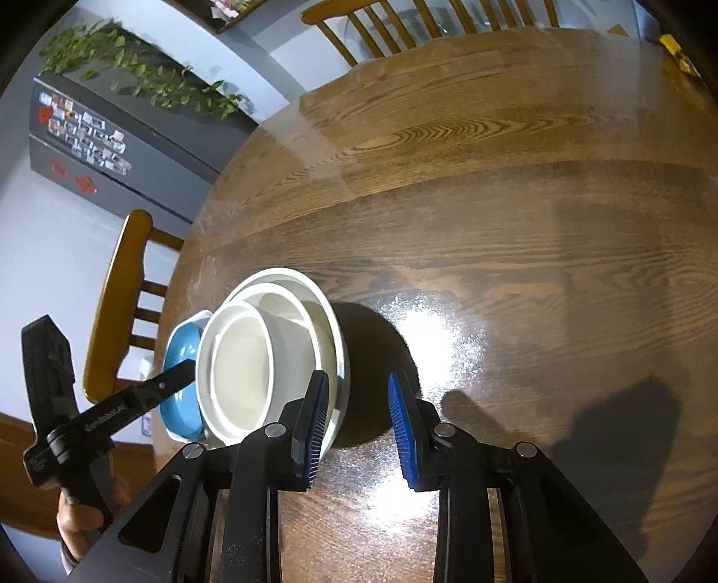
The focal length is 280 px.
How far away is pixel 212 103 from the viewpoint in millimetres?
870

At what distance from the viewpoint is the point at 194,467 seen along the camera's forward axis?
0.193ft

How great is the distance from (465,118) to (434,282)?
171 millimetres

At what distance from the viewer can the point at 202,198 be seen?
1.100m

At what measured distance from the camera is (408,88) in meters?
0.259

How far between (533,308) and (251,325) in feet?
0.557

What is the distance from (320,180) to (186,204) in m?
1.239

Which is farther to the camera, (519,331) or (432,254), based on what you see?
(432,254)

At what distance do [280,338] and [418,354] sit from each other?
8.5cm

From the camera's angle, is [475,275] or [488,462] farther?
[475,275]

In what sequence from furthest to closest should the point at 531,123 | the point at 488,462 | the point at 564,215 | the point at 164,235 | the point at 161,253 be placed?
the point at 161,253
the point at 164,235
the point at 531,123
the point at 564,215
the point at 488,462

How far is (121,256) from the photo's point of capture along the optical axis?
451mm

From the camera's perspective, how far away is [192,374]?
192mm

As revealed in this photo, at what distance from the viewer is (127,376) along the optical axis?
1.288m

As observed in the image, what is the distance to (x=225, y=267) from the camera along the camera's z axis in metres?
0.334

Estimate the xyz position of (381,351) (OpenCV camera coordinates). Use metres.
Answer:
(0.017, 0.030, 0.184)

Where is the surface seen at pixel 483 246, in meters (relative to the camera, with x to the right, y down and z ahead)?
(0.084, -0.040, 0.165)
